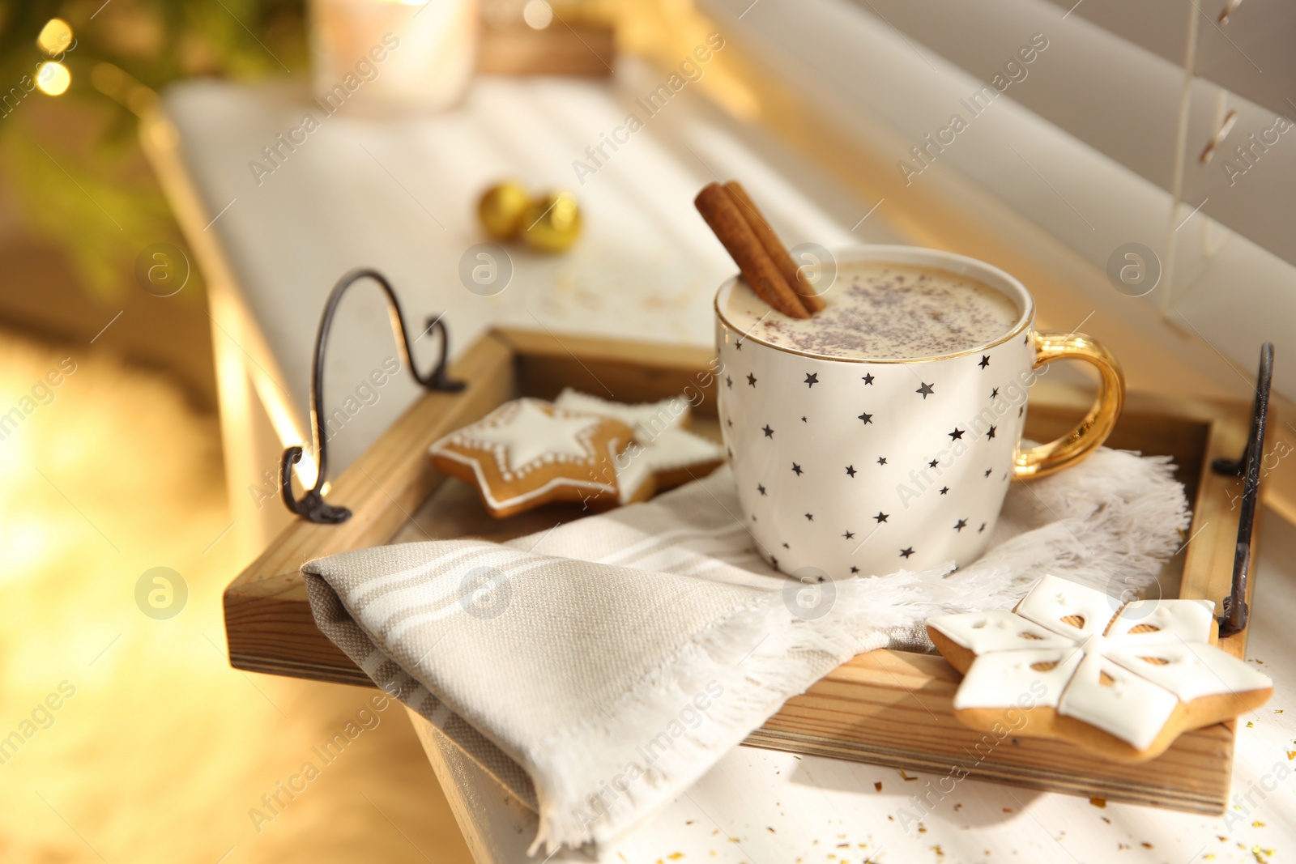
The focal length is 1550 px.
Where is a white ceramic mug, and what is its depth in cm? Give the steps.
Position in the image: (891, 436)
Edge pixels: (735, 475), (1120, 382)
Span in the image = sqrt((1120 - 735)**2 + (475 - 382)**2) = 396 px
True span ~ 11.9 cm
Depth = focal length * true span / span in the image = 1550 * 11.9 / 396 = 46.6 cm
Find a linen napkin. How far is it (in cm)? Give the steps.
Position in the image: (684, 630)
Edge pixels: (380, 682), (1183, 526)
Span in the image = sqrt((1183 - 380)**2 + (682 - 526)**2) = 818 px
True span ~ 23.4 cm
Depth = focal length * true span / span in the image = 1550 * 23.4 / 818 = 44.3 cm
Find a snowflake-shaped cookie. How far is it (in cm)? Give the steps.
Position in the image: (1095, 669)
Edge pixels: (937, 648), (1272, 687)
Span in the image = sqrt((1272 - 937)**2 + (687 - 648)**2) = 337 px
True span ~ 8.8 cm
Depth = focal length * true span / span in the image = 1550 * 8.8 / 337 = 40.5 cm
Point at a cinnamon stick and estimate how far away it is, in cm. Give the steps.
Position in the image: (747, 250)
Edge pixels: (703, 189), (797, 317)
Span in the image = sqrt((797 - 703)**2 + (317 - 189)**2) = 159 px
True span ~ 5.0 cm
Depth = focal length * true span / span in the image = 1550 * 5.0 / 159 = 48.7 cm
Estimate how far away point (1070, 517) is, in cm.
50.1
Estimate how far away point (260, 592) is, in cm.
46.9
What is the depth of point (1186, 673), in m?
0.40
